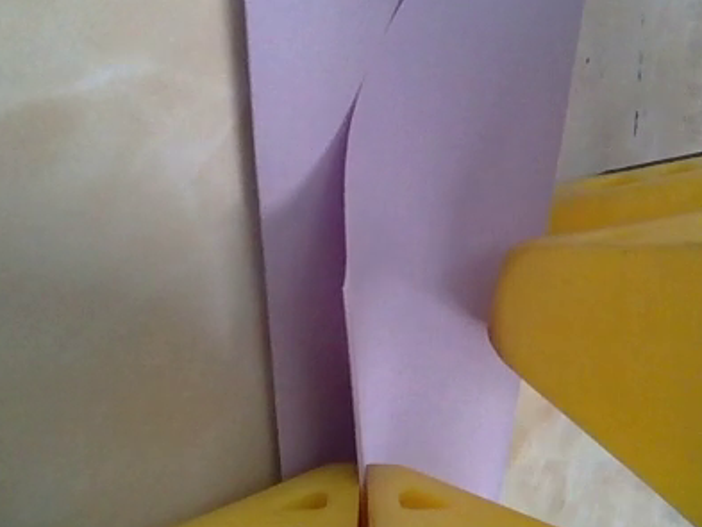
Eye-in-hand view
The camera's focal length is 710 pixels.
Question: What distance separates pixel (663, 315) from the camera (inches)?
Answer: about 3.0 inches

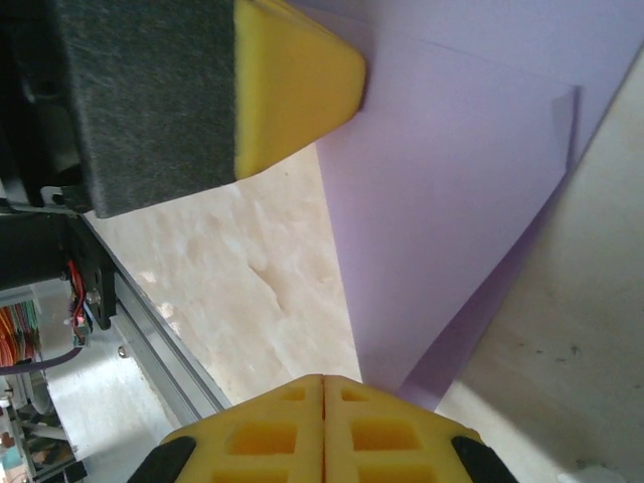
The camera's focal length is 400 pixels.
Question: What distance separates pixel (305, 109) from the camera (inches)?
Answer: about 3.5 inches

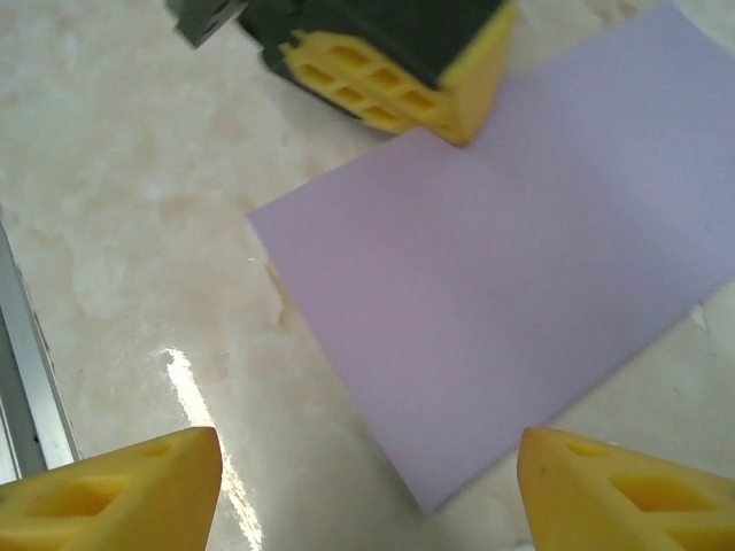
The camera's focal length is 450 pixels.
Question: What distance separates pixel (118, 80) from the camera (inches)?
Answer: about 8.4 inches

